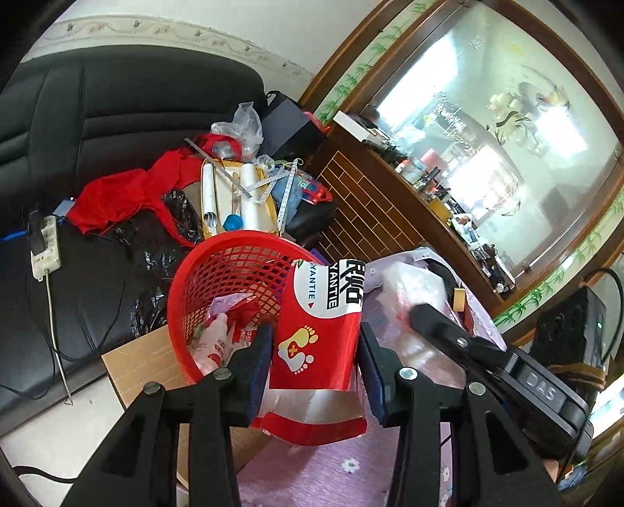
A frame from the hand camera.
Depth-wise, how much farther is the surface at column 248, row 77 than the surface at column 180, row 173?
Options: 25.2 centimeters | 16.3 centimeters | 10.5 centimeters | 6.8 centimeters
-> 10.5 centimeters
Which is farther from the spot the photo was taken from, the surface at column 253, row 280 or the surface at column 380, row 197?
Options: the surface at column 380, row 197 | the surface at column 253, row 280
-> the surface at column 380, row 197
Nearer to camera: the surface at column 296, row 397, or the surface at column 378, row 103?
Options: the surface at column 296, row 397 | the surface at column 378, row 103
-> the surface at column 296, row 397
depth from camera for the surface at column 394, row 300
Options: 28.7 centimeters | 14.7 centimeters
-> 14.7 centimeters
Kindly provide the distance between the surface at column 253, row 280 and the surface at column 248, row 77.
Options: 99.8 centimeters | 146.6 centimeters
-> 99.8 centimeters
